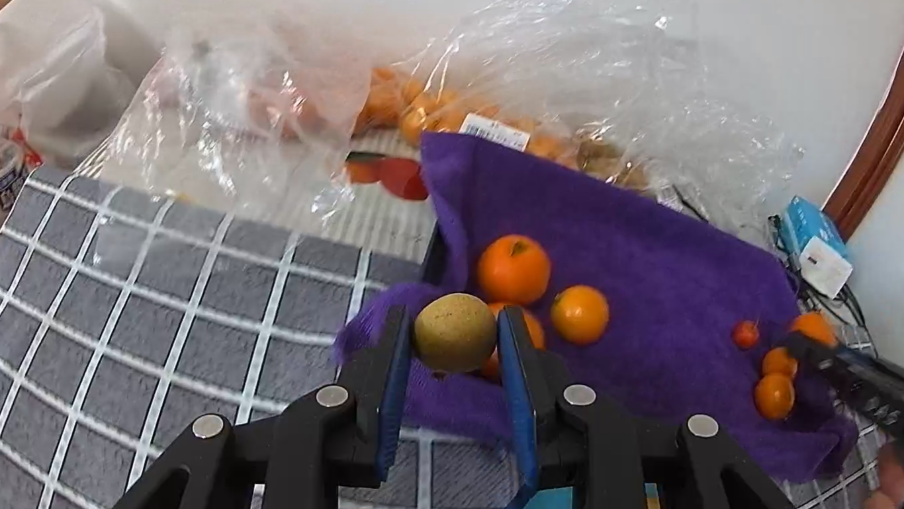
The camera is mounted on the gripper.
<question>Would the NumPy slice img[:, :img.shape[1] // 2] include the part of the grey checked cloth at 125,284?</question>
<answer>yes</answer>
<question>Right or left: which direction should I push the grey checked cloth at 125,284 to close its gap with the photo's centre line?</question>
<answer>right</answer>
